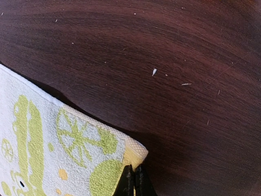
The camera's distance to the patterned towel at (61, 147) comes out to 10.2 cm.
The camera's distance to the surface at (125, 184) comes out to 6.6 cm.
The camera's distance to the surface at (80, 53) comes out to 10.3 cm.
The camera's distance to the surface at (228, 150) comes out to 8.4 cm.
